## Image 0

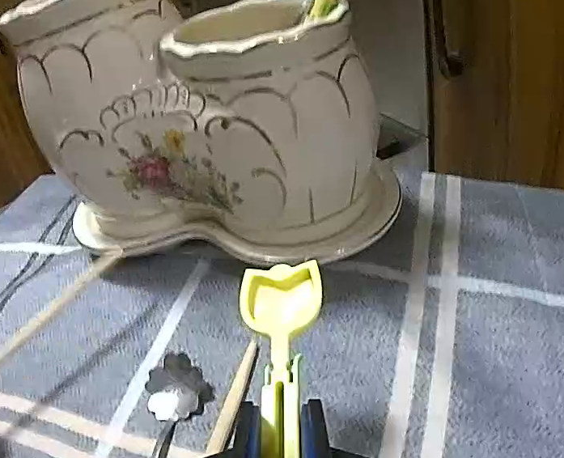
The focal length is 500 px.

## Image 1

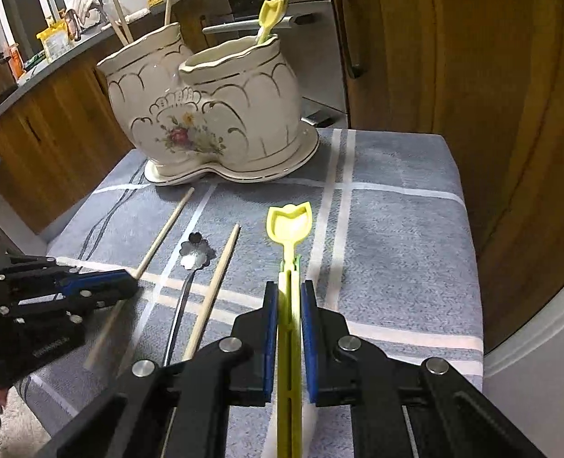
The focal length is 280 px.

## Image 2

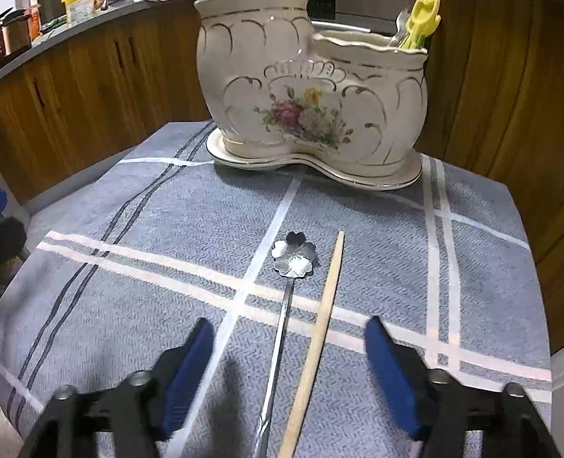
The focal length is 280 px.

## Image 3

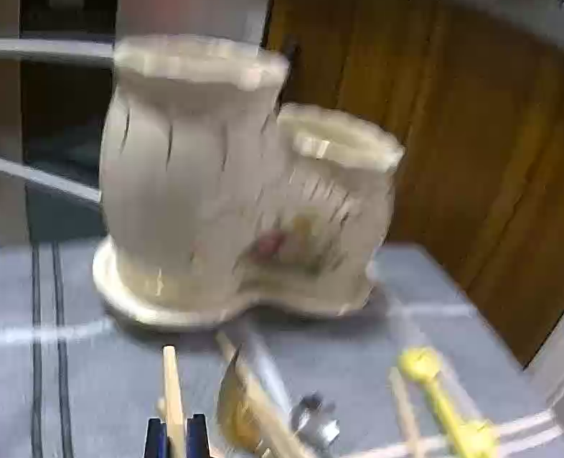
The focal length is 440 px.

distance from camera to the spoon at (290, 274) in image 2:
165 mm
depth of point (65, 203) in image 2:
1082 mm
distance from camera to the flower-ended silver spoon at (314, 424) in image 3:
226 mm
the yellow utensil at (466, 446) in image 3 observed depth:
232 mm
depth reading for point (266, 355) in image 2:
131 mm
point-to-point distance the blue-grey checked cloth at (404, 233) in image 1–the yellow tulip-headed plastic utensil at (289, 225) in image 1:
85 mm
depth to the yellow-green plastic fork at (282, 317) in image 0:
144 mm
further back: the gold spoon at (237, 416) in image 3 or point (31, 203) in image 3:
point (31, 203) in image 3
